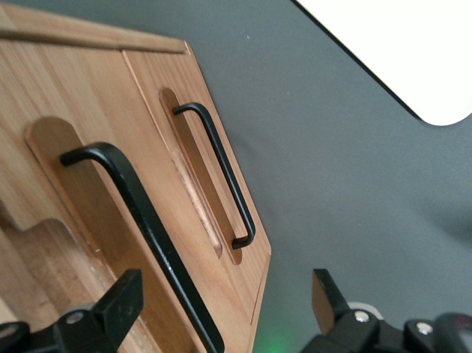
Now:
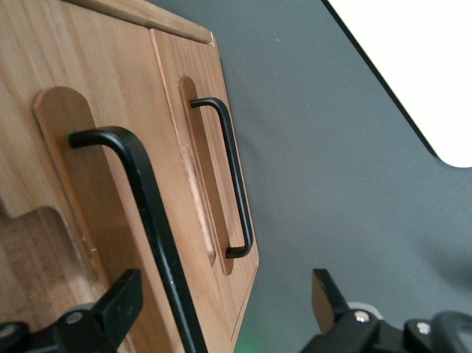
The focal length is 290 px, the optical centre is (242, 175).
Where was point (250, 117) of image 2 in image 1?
[236, 114]
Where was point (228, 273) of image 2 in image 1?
[237, 262]
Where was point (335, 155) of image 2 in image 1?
[323, 136]
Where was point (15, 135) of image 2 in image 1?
[14, 163]
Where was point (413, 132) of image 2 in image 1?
[393, 99]
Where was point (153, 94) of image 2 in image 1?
[135, 109]
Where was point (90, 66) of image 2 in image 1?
[70, 95]
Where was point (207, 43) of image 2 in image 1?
[183, 52]
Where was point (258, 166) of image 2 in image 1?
[253, 159]
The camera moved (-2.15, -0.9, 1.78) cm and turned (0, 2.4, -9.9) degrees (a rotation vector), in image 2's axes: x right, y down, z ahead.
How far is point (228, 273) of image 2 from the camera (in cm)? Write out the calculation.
Same point in image 1: (237, 262)
Lens distortion: small
With the camera's turn undone = (237, 262) rotated by (0, -2.4, 9.9) degrees = (210, 259)
Shift in x = 210 - 228 = -18 px
Pixels from centre = 210 - 242 = -32 px
Depth = (focal length * move right - pixels from centre * move ahead) / shift = (290 * (-2.15) - (-32) * 1.78) / (-18) = (-623.5 - (-56.96)) / (-18) = -566.54 / (-18) = 31.5 cm
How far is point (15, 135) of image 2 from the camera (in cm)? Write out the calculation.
Same point in image 1: (14, 163)
Lens distortion: small
With the camera's turn undone = (14, 163) rotated by (0, -2.4, 9.9) degrees = (-1, 121)
Shift in x = -1 - 15 = -16 px
Pixels from centre = -1 - 242 = -243 px
Depth = (focal length * move right - pixels from centre * move ahead) / shift = (290 * (-2.15) - (-243) * 1.78) / (-16) = (-623.5 - (-432.54)) / (-16) = -190.96 / (-16) = 11.9 cm
